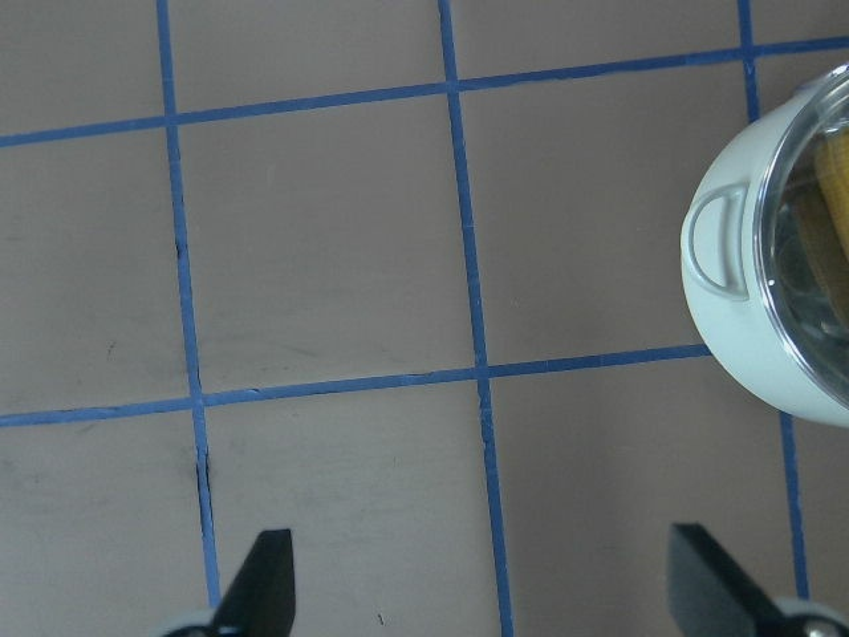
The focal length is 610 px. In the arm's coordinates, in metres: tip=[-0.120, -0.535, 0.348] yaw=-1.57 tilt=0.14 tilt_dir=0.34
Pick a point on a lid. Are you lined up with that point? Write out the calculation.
Lid: at (803, 198)
Going straight down, the gripper lands at: (464, 402)
Offset right in the image ≈ 0.243 m
Offset up in the image ≈ 0.149 m
Image right, in the arm's axes = (cos(yaw), sin(yaw)) = (cos(-1.57), sin(-1.57)) = (0.001, -1.000)
Image up, in the arm's axes = (-sin(yaw), cos(yaw)) = (1.000, 0.001)
Move = offset right × image right + offset up × image up = 0.243 × (0.001, -1.000) + 0.149 × (1.000, 0.001) = (0.149, -0.243) m
Goal = tip + move = (-0.120, -0.535) + (0.149, -0.243) = (0.029, -0.778) m
Length of the move = √(0.149² + (-0.243)²) = 0.285 m
Lined up (within 0.02 m)? 0.285 ≥ 0.02, so no
